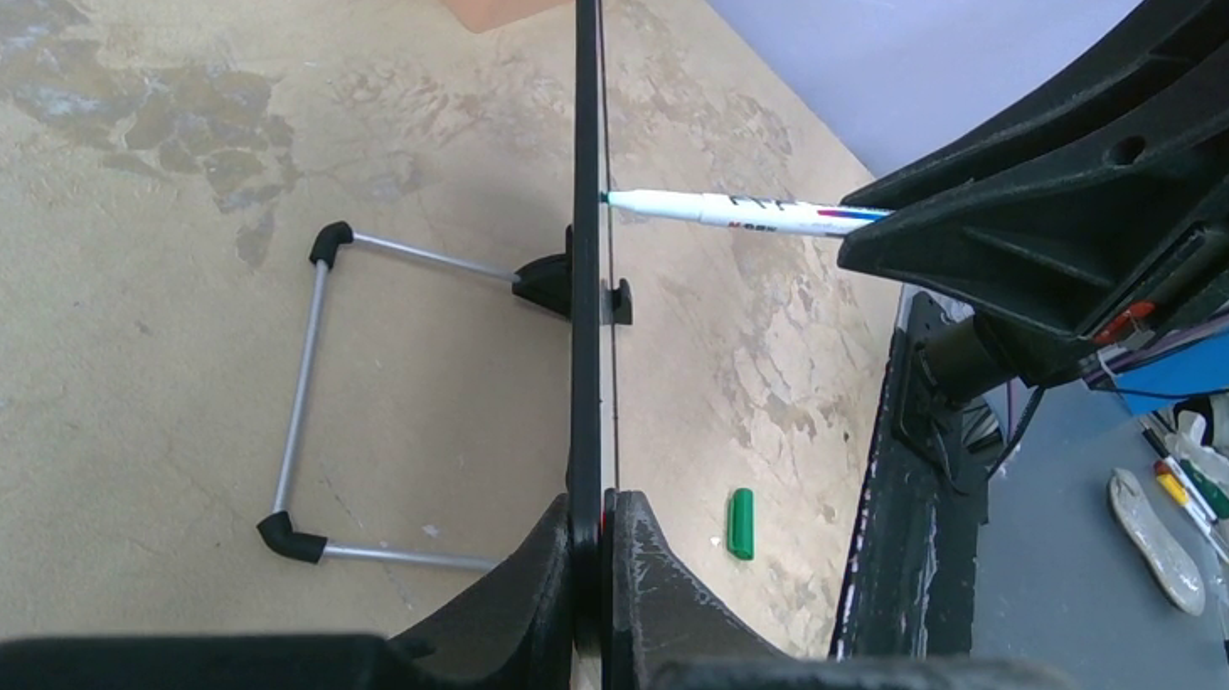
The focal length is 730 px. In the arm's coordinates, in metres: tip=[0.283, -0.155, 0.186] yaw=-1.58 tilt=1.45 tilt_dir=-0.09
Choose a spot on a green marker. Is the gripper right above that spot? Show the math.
Green marker: at (739, 507)
Where the gripper would land: (365, 671)
Gap right in the image ≈ 0.192 m
Gap up in the image ≈ 0.116 m
Image right, in the arm's axes = (cos(yaw), sin(yaw)) = (cos(-1.58), sin(-1.58)) = (-0.009, -1.000)
Image up, in the arm's axes = (-sin(yaw), cos(yaw)) = (1.000, -0.009)
Move = gap right · image right + gap up · image up = 0.192 · (-0.009, -1.000) + 0.116 · (1.000, -0.009) = (0.114, -0.193) m
Target = tip + move = (0.283, -0.155) + (0.114, -0.193) = (0.397, -0.348) m
Distance to move = √(0.114² + (-0.193)²) = 0.224 m
Lined up (within 0.02 m)? 0.224 ≥ 0.02, so no
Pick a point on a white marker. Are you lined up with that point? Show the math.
White marker: at (704, 207)
Where the gripper would land: (365, 671)
Gap right in the image ≈ 0.032 m
Gap up in the image ≈ 0.109 m
Image right, in the arm's axes = (cos(yaw), sin(yaw)) = (cos(-1.58), sin(-1.58)) = (-0.009, -1.000)
Image up, in the arm's axes = (-sin(yaw), cos(yaw)) = (1.000, -0.009)
Move = gap right · image right + gap up · image up = 0.032 · (-0.009, -1.000) + 0.109 · (1.000, -0.009) = (0.109, -0.033) m
Target = tip + move = (0.283, -0.155) + (0.109, -0.033) = (0.392, -0.188) m
Distance to move = √(0.109² + (-0.033)²) = 0.114 m
Lined up (within 0.02 m)? 0.114 ≥ 0.02, so no
